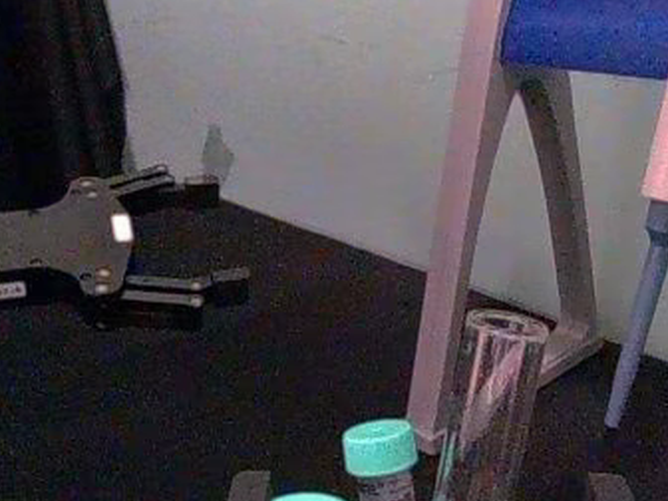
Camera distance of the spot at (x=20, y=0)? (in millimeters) 939
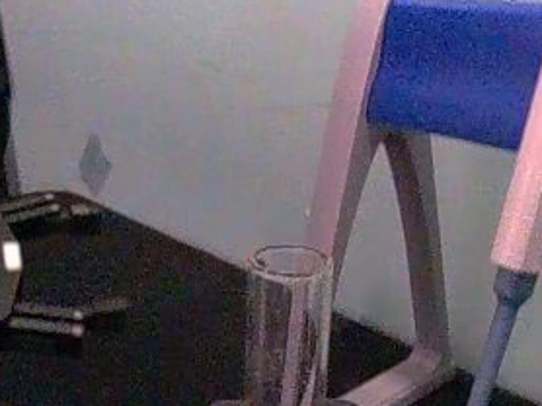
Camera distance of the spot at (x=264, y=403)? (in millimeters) 144
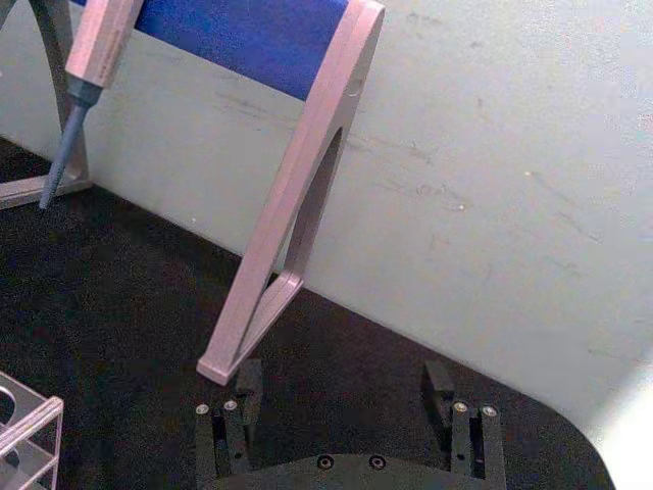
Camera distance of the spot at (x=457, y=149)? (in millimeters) 367
